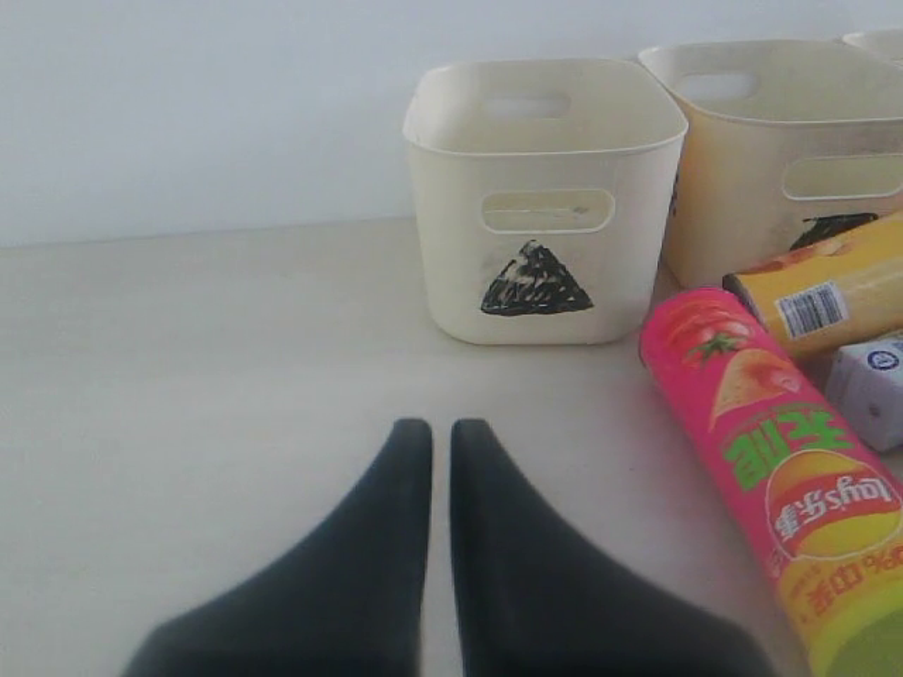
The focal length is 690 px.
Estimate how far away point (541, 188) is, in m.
0.394
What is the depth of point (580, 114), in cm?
59.7
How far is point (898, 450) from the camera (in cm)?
37.9
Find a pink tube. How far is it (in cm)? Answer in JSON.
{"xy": [769, 452], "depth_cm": 30.5}
